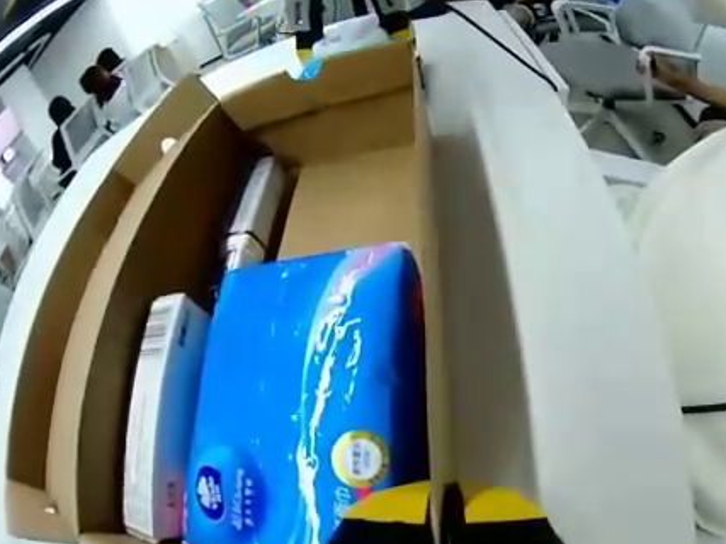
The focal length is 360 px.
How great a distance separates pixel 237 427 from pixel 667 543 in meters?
0.20

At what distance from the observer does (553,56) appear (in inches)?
36.71

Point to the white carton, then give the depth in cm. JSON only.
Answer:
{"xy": [152, 417], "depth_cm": 13.2}

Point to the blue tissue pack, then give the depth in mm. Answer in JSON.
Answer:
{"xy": [311, 400], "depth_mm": 120}

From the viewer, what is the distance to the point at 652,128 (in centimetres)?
112.5

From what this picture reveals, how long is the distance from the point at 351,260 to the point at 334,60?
0.521 feet

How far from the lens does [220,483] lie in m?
0.11

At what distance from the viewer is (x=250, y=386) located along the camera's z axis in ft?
0.43

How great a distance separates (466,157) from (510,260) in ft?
0.34

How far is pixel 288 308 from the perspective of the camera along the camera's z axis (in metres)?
0.15

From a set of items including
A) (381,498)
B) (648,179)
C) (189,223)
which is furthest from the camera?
(648,179)

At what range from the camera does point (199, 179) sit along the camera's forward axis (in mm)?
224

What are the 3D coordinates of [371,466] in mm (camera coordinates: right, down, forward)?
(1, 61, 103)

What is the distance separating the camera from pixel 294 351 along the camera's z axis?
13.4cm

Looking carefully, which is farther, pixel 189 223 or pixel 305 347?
pixel 189 223

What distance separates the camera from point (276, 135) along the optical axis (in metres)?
0.27

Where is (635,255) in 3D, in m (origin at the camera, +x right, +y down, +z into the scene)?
(0.165, -0.016, 0.175)

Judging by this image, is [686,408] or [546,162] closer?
[686,408]

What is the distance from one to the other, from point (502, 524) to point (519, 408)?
3.77 inches
